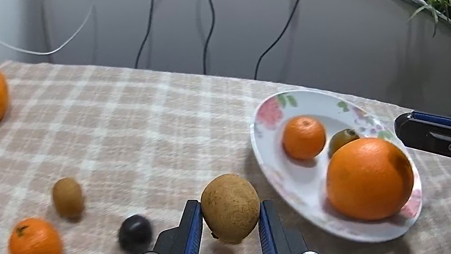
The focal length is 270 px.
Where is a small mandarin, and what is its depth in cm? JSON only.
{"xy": [304, 137], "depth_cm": 21.7}
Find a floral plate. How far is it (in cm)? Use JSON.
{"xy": [270, 172], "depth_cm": 18.2}
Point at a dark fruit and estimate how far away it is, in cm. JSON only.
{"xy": [135, 232], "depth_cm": 14.4}
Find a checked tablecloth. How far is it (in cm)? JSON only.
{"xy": [132, 128], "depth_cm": 22.8}
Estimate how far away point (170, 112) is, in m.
0.255
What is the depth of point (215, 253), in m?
0.163
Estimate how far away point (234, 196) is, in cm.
10.8
